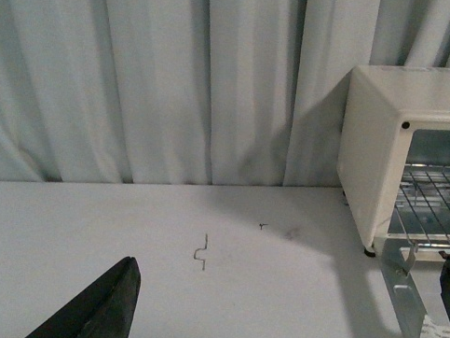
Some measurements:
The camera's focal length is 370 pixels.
**Question:** I need the distance between the fingertips and the oven at 375,148. Answer in a sentence.
**Answer:** The distance from the fingertips to the oven at 375,148 is 355 mm.

